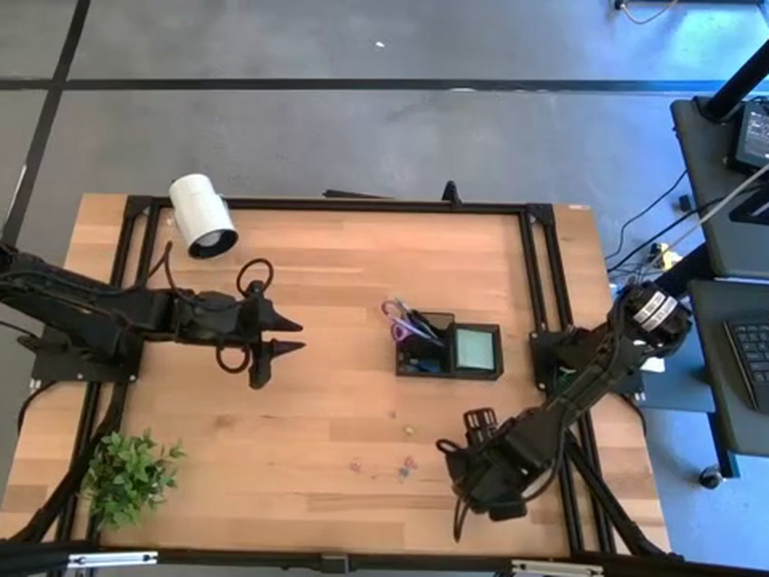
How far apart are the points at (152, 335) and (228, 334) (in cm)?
11.1
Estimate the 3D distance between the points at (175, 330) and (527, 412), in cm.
52.5
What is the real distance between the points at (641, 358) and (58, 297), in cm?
77.7
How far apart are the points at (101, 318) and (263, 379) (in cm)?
33.8
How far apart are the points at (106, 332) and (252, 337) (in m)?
0.294
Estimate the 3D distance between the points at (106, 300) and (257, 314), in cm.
21.7
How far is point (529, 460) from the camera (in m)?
0.707
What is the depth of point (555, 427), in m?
0.693
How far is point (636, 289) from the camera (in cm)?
68.0
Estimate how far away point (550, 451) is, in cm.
69.5
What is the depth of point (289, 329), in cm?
89.6
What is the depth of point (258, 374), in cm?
78.8
